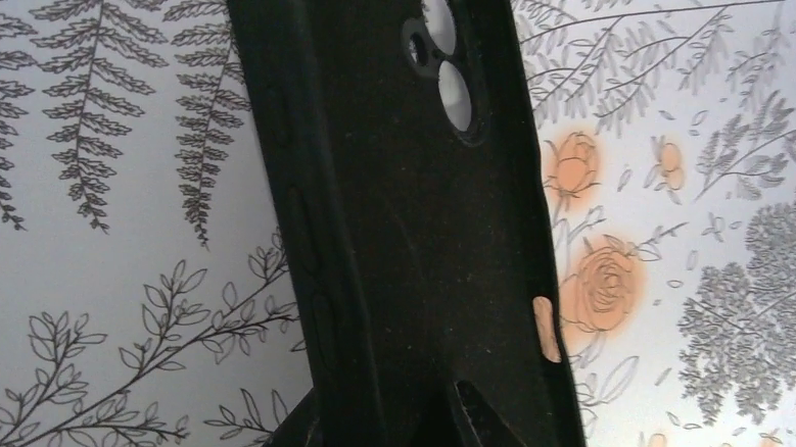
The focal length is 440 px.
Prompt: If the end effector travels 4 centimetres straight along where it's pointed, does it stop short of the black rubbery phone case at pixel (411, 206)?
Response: No.

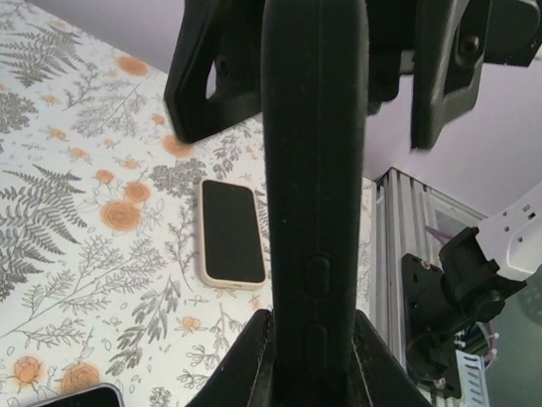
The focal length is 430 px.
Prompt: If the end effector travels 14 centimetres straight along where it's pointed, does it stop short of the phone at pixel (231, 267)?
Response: Yes.

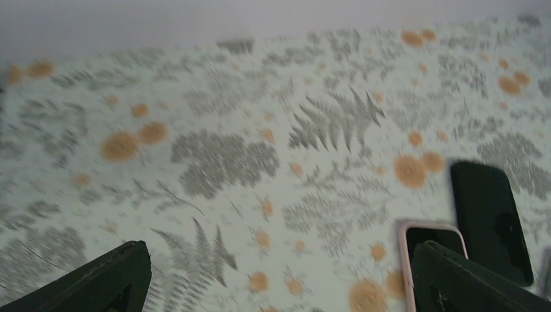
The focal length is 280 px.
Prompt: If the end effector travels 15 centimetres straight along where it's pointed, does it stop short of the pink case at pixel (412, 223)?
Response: Yes.

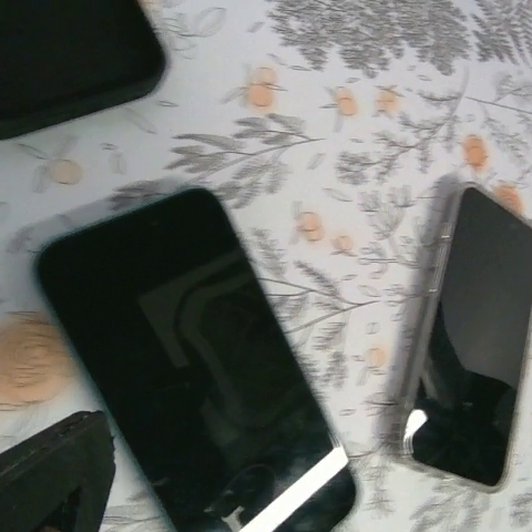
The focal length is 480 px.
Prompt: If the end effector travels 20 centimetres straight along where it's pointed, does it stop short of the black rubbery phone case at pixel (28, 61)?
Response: No.

